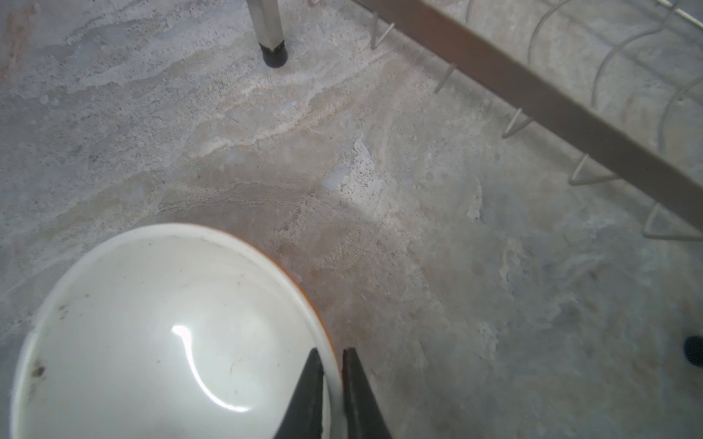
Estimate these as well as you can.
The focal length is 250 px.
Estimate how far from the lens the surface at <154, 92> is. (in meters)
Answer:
0.160 m
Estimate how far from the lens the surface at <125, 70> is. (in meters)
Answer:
0.162 m
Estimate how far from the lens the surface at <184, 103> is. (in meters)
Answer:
0.160 m
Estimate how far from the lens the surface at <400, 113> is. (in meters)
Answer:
0.162 m
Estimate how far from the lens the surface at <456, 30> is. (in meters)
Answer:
0.076 m
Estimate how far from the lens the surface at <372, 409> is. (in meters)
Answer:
0.063 m
